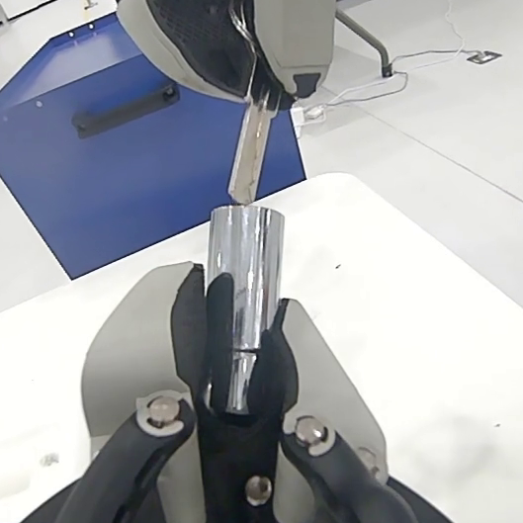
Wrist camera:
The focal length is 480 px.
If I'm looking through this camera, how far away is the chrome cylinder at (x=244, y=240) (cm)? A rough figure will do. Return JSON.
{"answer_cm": 12}

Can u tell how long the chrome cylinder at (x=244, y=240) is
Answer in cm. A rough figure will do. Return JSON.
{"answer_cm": 5}

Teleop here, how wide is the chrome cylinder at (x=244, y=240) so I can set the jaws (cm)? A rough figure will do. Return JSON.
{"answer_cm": 2}

